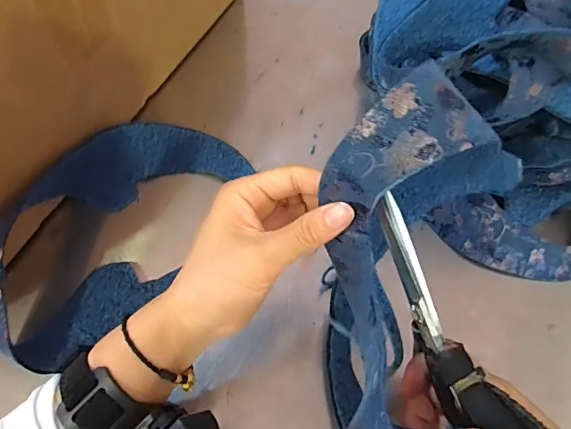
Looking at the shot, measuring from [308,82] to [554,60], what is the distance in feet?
0.812

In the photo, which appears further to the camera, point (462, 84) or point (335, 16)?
point (335, 16)

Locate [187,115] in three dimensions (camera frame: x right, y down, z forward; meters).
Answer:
(-0.103, -0.104, 0.478)

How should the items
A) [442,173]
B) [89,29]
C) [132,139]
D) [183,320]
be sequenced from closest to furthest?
[183,320]
[442,173]
[89,29]
[132,139]

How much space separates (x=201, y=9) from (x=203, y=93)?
99 millimetres

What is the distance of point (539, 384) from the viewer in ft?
1.122

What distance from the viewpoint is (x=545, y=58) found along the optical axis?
32.3 centimetres

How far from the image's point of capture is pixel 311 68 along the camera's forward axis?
517 mm

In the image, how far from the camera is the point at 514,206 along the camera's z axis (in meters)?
0.389

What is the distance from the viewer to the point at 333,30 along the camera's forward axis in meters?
0.554

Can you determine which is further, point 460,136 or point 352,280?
point 352,280

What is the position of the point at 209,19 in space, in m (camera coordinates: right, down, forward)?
(-0.090, -0.231, 0.539)

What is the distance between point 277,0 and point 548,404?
1.688 feet

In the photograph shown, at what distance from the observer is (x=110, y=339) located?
26.3 centimetres

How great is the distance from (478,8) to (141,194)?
0.333 metres

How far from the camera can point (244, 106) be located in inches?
19.23

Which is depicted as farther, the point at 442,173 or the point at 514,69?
the point at 514,69

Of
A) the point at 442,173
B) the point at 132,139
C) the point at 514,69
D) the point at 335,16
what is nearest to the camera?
the point at 442,173

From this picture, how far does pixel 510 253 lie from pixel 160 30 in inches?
15.00

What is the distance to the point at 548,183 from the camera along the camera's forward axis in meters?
0.404

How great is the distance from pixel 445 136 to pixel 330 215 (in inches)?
2.69

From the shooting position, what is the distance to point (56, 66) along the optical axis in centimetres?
33.8

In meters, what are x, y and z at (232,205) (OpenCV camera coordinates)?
(-0.030, -0.005, 0.261)
